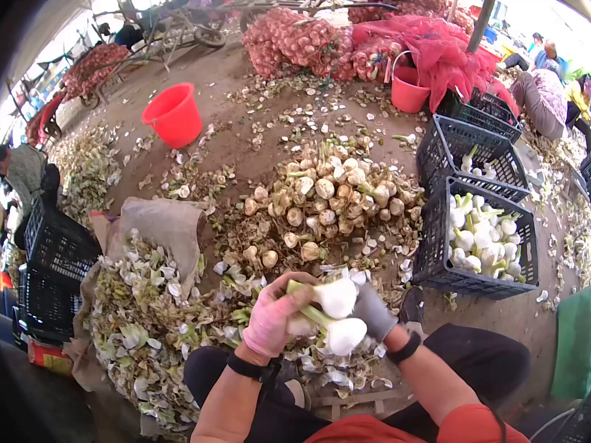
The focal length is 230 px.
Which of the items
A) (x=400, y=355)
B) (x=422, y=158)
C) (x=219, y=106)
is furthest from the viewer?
(x=219, y=106)

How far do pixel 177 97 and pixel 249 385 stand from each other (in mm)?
1148

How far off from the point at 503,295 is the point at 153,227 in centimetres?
141.2

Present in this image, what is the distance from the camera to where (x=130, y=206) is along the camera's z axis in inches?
34.70

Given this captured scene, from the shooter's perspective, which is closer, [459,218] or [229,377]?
[229,377]

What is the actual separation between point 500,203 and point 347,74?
1101 millimetres

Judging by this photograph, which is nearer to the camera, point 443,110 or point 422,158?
point 422,158

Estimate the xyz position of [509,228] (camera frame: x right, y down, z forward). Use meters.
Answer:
(0.721, 0.026, 0.511)

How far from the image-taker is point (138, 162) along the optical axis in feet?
3.546

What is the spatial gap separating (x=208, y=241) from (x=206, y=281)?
15.1 centimetres

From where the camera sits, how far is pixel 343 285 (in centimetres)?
27.0

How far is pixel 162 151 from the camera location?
1083 mm

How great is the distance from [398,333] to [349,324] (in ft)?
0.370

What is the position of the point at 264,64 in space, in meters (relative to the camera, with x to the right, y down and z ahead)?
(-0.214, -0.947, 1.131)

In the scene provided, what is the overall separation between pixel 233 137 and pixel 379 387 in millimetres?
1212

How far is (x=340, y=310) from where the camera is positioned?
0.860 feet

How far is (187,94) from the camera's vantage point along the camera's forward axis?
881 millimetres

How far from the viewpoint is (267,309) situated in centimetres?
26.7

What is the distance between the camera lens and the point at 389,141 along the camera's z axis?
94.3 centimetres

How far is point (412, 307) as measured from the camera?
586 mm

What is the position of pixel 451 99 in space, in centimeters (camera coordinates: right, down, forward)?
(78.7, -64.0, 84.1)

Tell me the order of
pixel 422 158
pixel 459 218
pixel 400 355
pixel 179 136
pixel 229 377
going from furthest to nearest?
pixel 179 136 > pixel 422 158 > pixel 459 218 > pixel 400 355 > pixel 229 377
